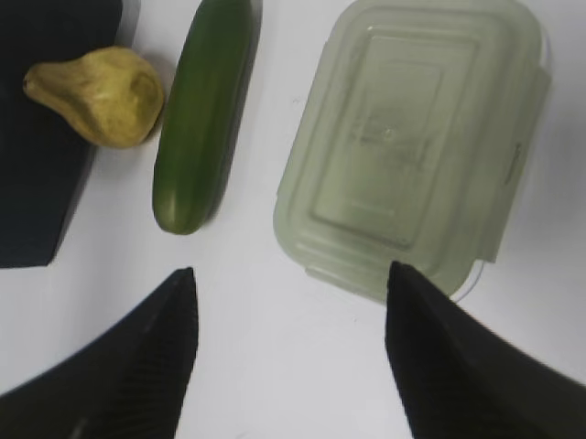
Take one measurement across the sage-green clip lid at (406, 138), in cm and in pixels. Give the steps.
True size ≈ 10.4 cm
Endpoints: (306, 106), (521, 175)
Size in pixels = √((521 − 306)² + (175 − 106)²) = 226 px
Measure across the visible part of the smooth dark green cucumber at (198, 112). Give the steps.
True size ≈ 5.2 cm
Endpoints: (166, 105), (240, 122)
Size in pixels = √((240 − 166)² + (122 − 105)²) = 76 px
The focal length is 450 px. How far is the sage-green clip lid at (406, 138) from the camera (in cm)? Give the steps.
Distance from the camera = focal length × true size ÷ size in pixels = 450 × 10.4 ÷ 226 = 20.7 cm
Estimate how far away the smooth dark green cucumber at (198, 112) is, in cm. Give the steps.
Distance from the camera = focal length × true size ÷ size in pixels = 450 × 5.2 ÷ 76 = 30.8 cm
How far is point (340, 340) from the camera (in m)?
0.265
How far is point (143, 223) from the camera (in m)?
0.344
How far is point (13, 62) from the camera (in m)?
0.290
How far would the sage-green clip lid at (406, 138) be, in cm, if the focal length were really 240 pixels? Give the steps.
Distance from the camera = focal length × true size ÷ size in pixels = 240 × 10.4 ÷ 226 = 11.0 cm
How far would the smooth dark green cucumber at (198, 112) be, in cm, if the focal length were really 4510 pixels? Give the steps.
Distance from the camera = focal length × true size ÷ size in pixels = 4510 × 5.2 ÷ 76 = 308.6 cm
